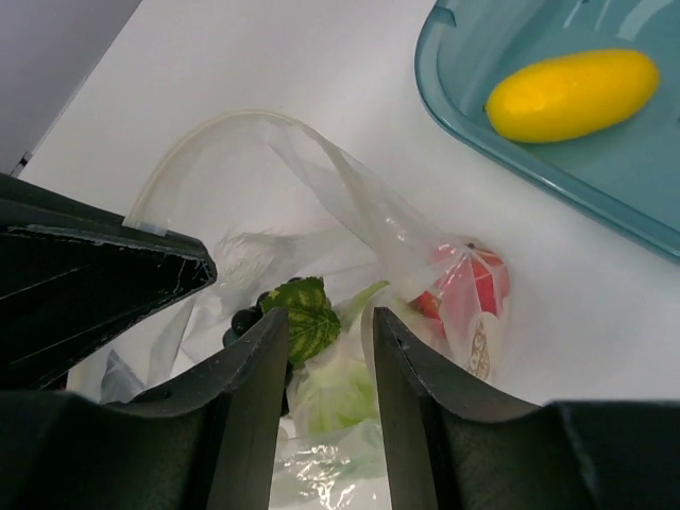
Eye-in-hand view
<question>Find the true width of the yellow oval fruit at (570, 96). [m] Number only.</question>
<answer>0.056</answer>
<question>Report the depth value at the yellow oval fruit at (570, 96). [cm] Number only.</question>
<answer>27.9</answer>
